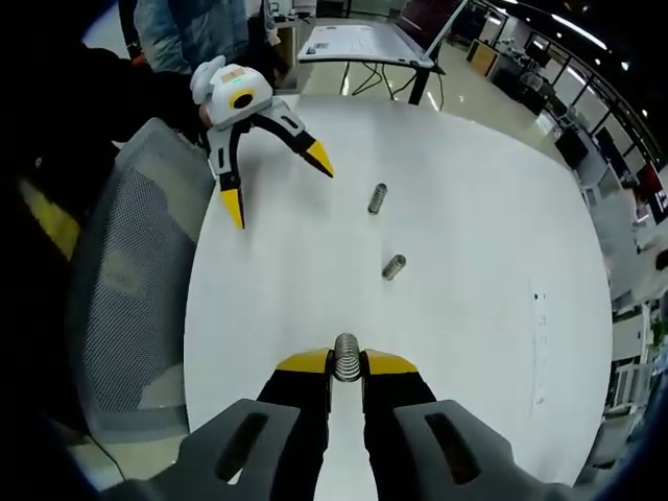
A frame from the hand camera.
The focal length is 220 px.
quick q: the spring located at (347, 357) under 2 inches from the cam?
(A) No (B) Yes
A

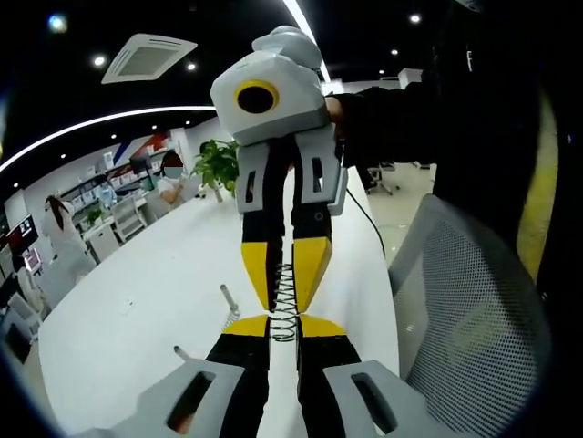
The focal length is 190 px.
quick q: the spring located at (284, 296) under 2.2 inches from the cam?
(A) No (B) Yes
A

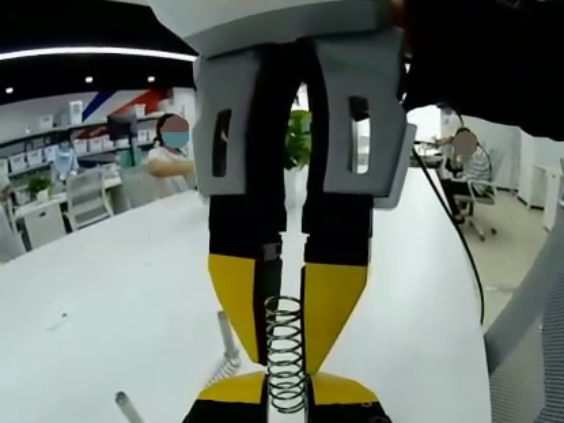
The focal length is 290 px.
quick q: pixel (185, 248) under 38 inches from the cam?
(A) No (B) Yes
B

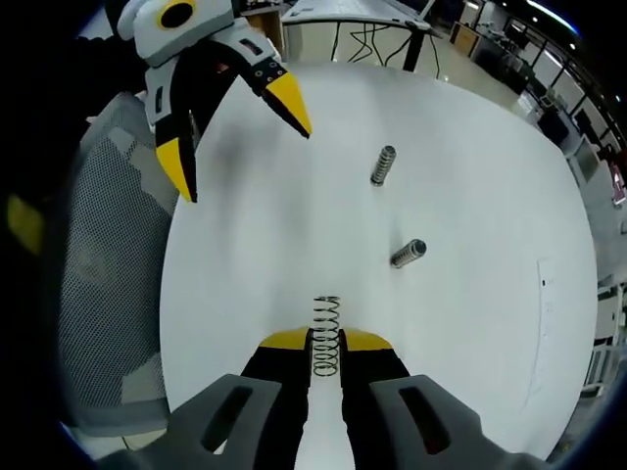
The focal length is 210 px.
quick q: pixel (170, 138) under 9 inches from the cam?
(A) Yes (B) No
A

